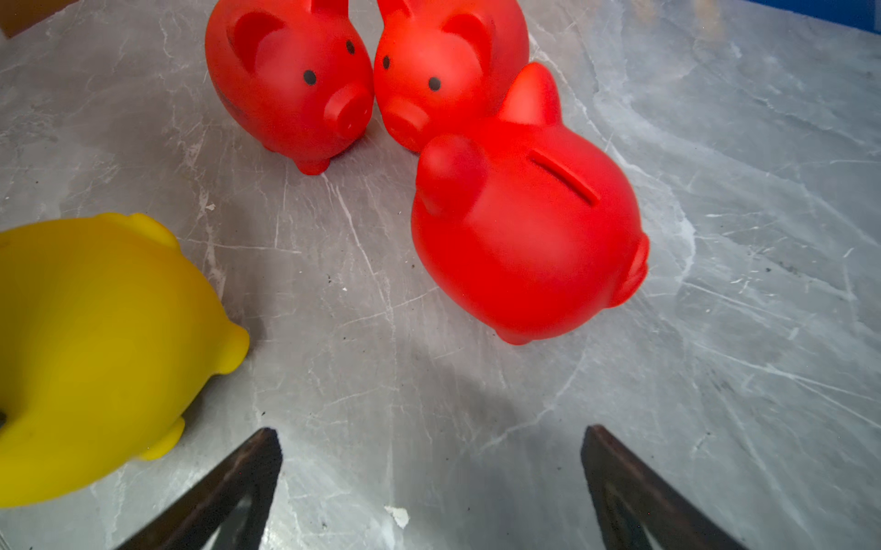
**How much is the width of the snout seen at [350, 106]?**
I'd put it at 3.1 cm.

